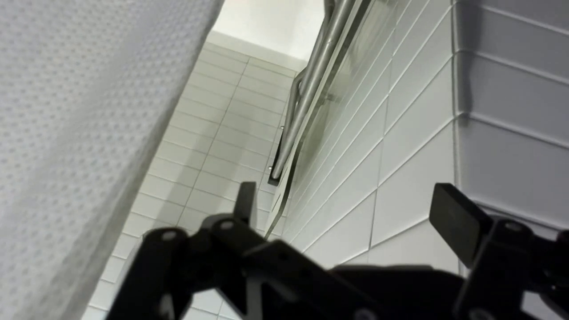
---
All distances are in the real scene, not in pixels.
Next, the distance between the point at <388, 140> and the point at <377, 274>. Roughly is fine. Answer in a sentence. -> The segment joining the point at <388, 140> and the point at <377, 274> has a length of 33 centimetres.
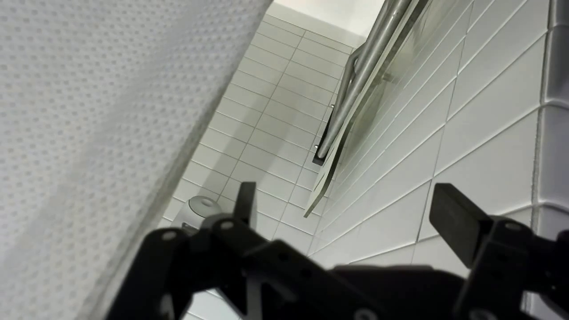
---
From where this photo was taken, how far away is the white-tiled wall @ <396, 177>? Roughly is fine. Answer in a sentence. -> Measured from the camera, the white-tiled wall @ <396, 177> is 48 centimetres away.
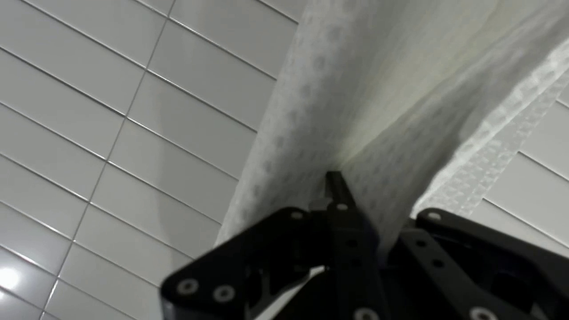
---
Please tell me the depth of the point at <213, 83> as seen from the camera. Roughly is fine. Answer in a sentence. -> The distance from the camera to the point at <213, 83> comes out to 41 centimetres.
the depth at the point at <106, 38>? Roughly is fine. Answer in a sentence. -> The distance from the camera to the point at <106, 38> is 41 centimetres.
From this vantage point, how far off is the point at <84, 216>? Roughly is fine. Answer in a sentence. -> In camera coordinates, the point at <84, 216> has a depth of 46 centimetres.
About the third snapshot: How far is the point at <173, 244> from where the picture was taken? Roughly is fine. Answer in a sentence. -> The camera sees the point at <173, 244> at a depth of 45 centimetres.
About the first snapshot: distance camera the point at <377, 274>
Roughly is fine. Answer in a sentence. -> The point at <377, 274> has a depth from the camera of 9 centimetres.
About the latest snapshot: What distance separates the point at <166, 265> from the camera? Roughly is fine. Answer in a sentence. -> The camera sees the point at <166, 265> at a depth of 46 centimetres.
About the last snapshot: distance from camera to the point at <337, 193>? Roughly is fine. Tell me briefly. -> The point at <337, 193> is at a depth of 14 centimetres.
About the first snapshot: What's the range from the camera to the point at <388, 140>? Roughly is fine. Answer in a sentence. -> The image puts the point at <388, 140> at a depth of 40 centimetres.
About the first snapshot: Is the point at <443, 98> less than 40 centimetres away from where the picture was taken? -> Yes
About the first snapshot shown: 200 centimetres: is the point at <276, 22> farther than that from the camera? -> No
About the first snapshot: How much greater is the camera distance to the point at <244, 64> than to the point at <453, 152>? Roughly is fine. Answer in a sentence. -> Depth-wise, the point at <244, 64> exceeds the point at <453, 152> by 124 centimetres.
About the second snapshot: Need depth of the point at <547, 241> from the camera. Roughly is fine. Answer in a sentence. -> The range from the camera to the point at <547, 241> is 12 centimetres.
